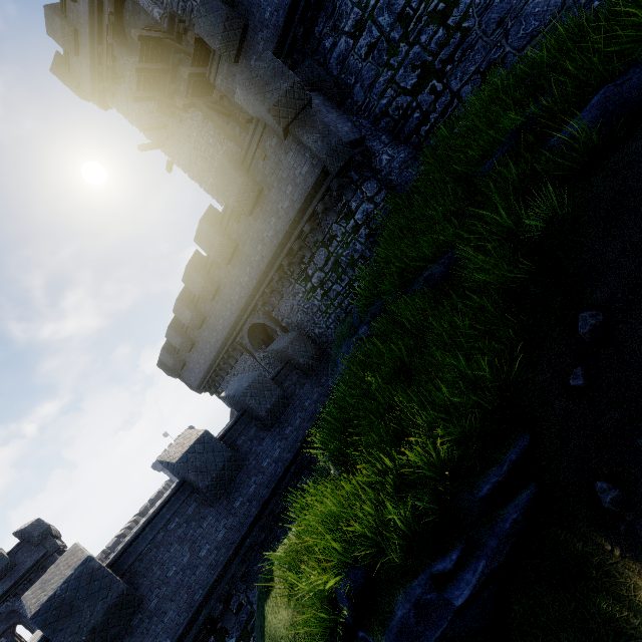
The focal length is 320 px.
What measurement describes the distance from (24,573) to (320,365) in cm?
3231

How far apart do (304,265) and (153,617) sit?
463 inches

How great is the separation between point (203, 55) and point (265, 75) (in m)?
7.18

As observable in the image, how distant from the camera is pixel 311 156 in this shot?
33.8 ft

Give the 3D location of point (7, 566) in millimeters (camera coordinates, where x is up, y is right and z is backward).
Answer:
(-19591, -25040, -25641)

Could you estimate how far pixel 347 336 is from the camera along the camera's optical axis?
10281 millimetres

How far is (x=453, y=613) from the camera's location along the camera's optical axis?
12.9 feet

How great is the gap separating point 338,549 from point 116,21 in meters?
25.3

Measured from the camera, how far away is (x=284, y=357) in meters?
14.3

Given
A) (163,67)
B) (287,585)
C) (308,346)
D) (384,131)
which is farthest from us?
(163,67)

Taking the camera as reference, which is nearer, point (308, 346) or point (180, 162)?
point (308, 346)

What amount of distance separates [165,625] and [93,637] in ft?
5.30

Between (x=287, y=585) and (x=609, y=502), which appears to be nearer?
(x=609, y=502)

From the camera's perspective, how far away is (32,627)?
25.9 metres

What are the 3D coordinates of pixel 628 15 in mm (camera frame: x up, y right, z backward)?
(4472, 4501, -4699)

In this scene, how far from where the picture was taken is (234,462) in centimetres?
1062

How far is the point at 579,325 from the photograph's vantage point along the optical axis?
3.93m

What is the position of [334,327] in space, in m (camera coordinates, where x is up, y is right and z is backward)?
(-0.30, 0.61, -14.56)

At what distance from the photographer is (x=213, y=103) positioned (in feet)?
52.6

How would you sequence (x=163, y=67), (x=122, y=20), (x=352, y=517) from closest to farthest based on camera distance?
1. (x=352, y=517)
2. (x=163, y=67)
3. (x=122, y=20)

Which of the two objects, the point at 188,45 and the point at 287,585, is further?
the point at 188,45

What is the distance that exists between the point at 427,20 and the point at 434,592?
13.8 metres

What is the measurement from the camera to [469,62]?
9.77 meters
